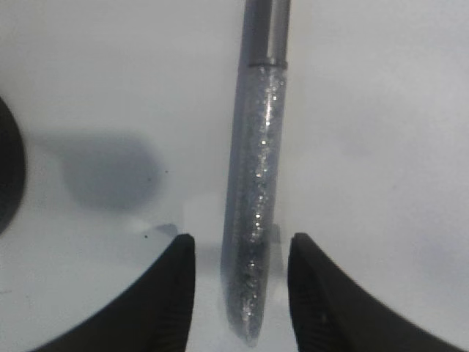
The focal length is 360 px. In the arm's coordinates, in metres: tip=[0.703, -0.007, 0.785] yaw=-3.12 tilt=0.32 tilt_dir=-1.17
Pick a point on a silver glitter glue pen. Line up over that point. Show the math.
Silver glitter glue pen: at (256, 191)
Spot straight below the gripper: (244, 249)
Offset right in the image ≈ 0.003 m
Offset up in the image ≈ 0.021 m
Image right, in the arm's axes = (cos(yaw), sin(yaw)) = (cos(-3.12), sin(-3.12)) = (-1.000, -0.022)
Image up, in the arm's axes = (-sin(yaw), cos(yaw)) = (0.022, -1.000)
Move = offset right * image right + offset up * image up = 0.003 * (-1.000, -0.022) + 0.021 * (0.022, -1.000) = (-0.003, -0.021) m
New position = tip + move = (0.703, -0.007) + (-0.003, -0.021) = (0.700, -0.028) m
Length of the move = sqrt((-0.003)^2 + (-0.021)^2) = 0.021 m
Lined up to begin with (within 0.02 m)? 0.021 >= 0.02, so no
